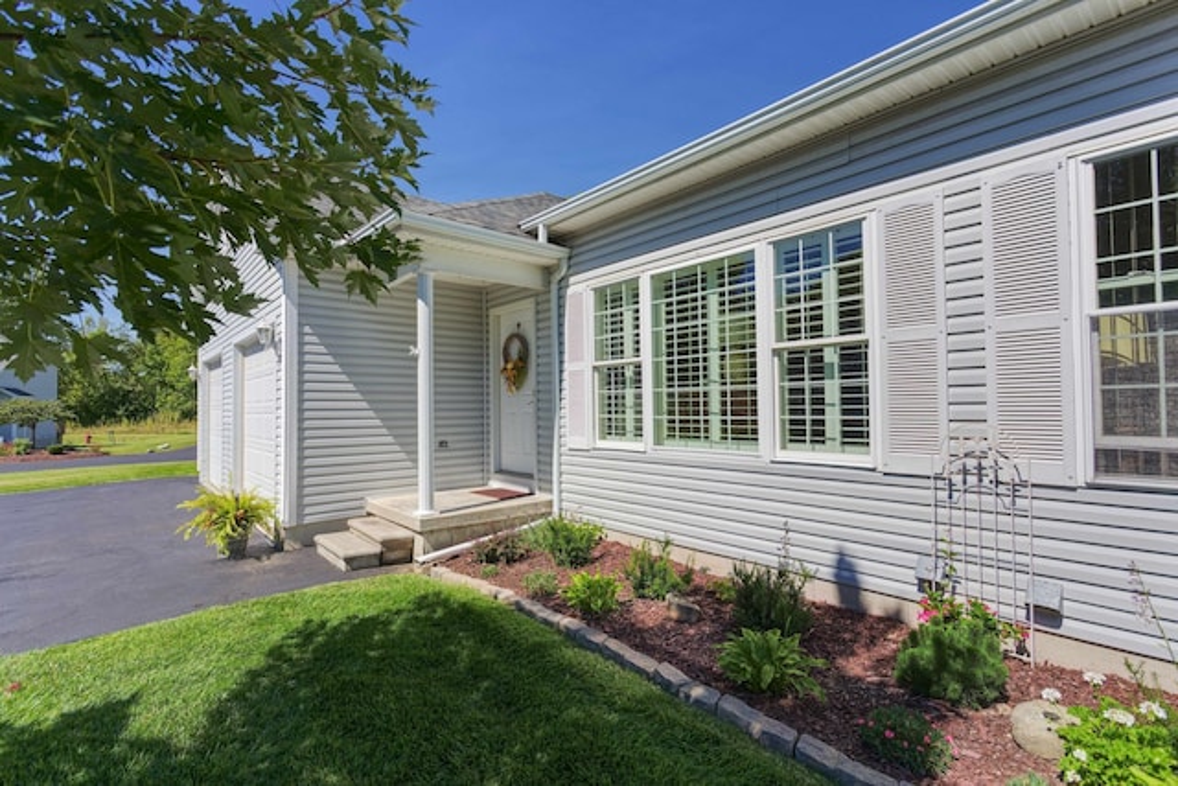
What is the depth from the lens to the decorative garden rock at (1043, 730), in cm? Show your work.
Edge pixels: (1009, 720), (1064, 741)
True span across the line of sight: about 26.7 cm
Span in the image = sqrt((1064 - 1009)^2 + (741 - 720)^2) = 59 px
Focal length: about 540 px
Distance from the camera = focal length * true span / span in the image = 540 * 26.7 / 59 = 244.4 cm
